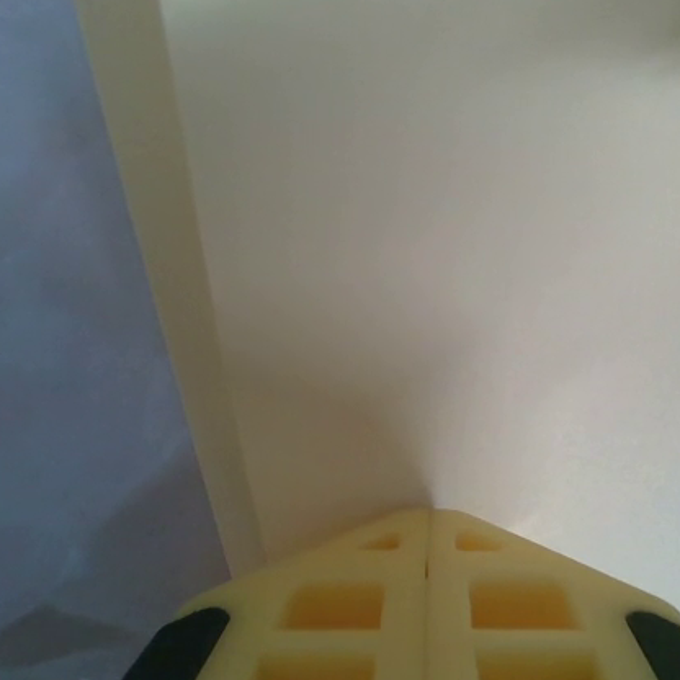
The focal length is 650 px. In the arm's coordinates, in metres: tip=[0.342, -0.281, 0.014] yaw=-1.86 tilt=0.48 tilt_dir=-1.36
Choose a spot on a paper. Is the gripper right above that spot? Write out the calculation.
Paper: pixel (483, 237)
Spot straight below the gripper: (426, 540)
Error right in the image ≈ 0.007 m
Error up in the image ≈ 0.045 m
Image right, in the arm's axes = (cos(yaw), sin(yaw)) = (cos(-1.86), sin(-1.86)) = (-0.285, -0.958)
Image up, in the arm's axes = (-sin(yaw), cos(yaw)) = (0.958, -0.285)
Move = error right · image right + error up · image up = 0.007 · (-0.285, -0.958) + 0.045 · (0.958, -0.285) = (0.041, -0.020) m
New position = tip + move = (0.342, -0.281) + (0.041, -0.020) = (0.383, -0.301) m
Distance to move = √(0.041² + (-0.020)²) = 0.046 m
Lined up (within 0.02 m)? 0.046 ≥ 0.02, so no
